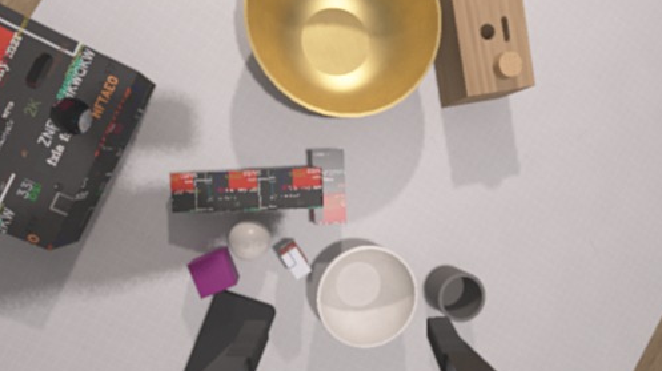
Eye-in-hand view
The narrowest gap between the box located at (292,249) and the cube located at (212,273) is 0.05 metres.
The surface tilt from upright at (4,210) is 90 deg.
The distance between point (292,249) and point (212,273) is 0.08 metres.
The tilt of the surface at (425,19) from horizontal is 73 deg.
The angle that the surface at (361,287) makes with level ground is 0 deg.
